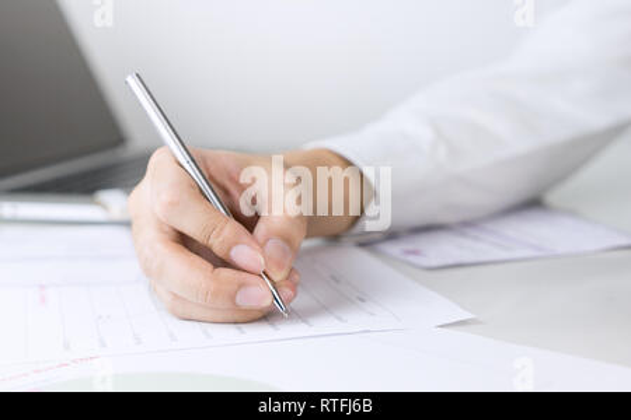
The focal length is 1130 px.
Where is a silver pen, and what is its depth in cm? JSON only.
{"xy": [187, 160], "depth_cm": 52.2}
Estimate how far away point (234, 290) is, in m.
0.501
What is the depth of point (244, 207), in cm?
56.1
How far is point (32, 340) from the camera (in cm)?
49.6
